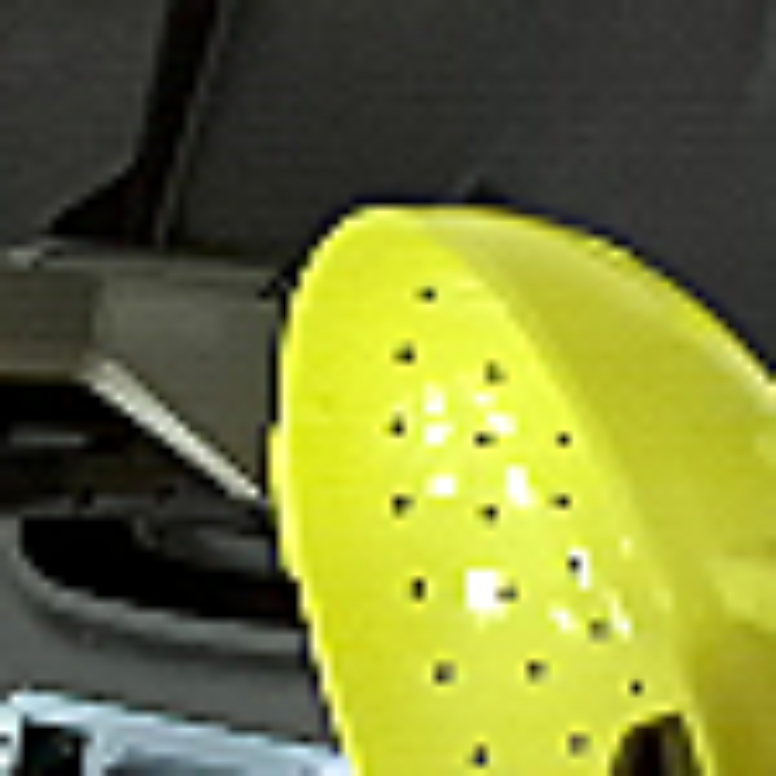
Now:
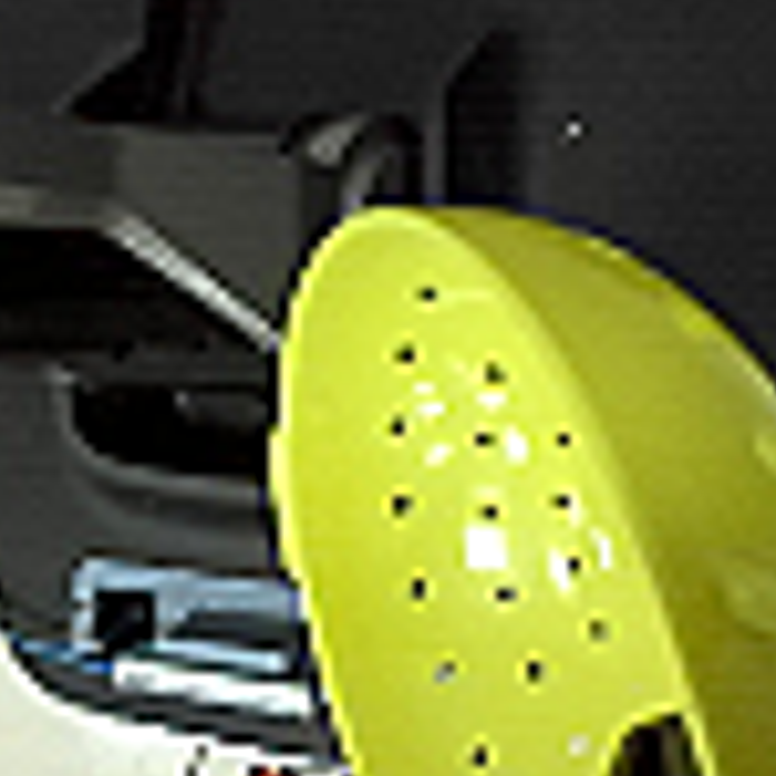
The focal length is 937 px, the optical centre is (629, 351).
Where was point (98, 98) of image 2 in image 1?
[88, 210]
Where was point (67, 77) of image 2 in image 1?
[56, 191]
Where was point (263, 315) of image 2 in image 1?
[231, 460]
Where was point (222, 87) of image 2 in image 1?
[211, 209]
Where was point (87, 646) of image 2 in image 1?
out of view
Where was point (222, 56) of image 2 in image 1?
[214, 179]
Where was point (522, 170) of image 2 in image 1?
hidden
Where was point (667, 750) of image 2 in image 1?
on the gripper
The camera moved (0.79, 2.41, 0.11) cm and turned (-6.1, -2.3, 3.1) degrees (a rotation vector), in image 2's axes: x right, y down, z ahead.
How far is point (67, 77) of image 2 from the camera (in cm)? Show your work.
In image 1: (56, 191)
Lens distortion: small
With the camera's turn undone = (56, 191) rotated by (6.1, 2.3, -3.1) degrees = (84, 122)
Shift in y = 122 - 77 = 45 px
Pixels from centre = 122 - 351 = -229 px
Depth = (focal length × move down - pixels from centre × move ahead) / shift = (937 × 2.41 - (-229) × 0.11) / 45 = (2258.17 - (-25.19)) / 45 = 2283.36 / 45 = 50.7 cm
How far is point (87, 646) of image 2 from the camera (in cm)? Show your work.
In image 1: out of view, so can't triangulate
Estimated depth ≈ 48.0 cm
